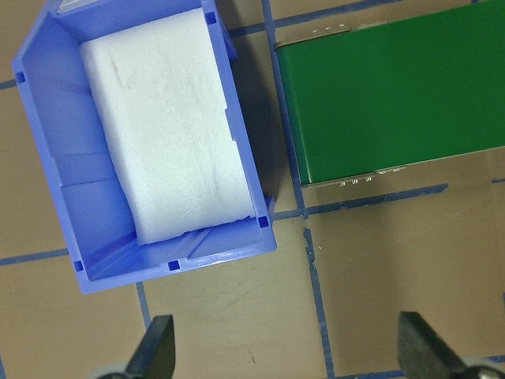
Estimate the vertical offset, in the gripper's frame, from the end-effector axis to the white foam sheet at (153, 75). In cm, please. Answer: Move 16.3 cm up.
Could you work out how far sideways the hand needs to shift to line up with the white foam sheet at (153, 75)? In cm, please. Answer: Close to 13.6 cm left.
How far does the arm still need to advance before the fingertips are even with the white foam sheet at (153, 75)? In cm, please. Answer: 29.8 cm or so.
